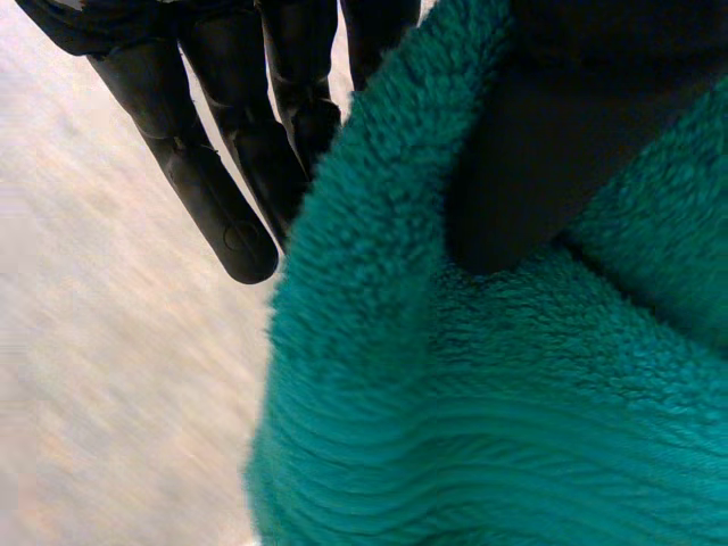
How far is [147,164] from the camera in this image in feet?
1.560

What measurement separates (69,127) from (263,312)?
27.3 centimetres

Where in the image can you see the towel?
(478, 411)

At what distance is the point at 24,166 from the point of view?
1.416ft

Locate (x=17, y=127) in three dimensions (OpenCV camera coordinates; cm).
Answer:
(-33.8, -14.5, 43.1)

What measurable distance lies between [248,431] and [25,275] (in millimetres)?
276

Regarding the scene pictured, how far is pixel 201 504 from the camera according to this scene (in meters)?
0.483

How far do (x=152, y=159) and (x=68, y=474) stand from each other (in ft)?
1.085

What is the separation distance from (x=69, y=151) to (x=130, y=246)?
0.109 metres

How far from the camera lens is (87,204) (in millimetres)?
451

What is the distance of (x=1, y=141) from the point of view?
42.5 cm

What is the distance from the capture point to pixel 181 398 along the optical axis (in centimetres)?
48.0

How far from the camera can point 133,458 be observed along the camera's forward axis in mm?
459

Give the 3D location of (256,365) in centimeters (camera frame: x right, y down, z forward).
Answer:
(-12.5, 10.2, 51.3)

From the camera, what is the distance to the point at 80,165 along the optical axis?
17.73 inches
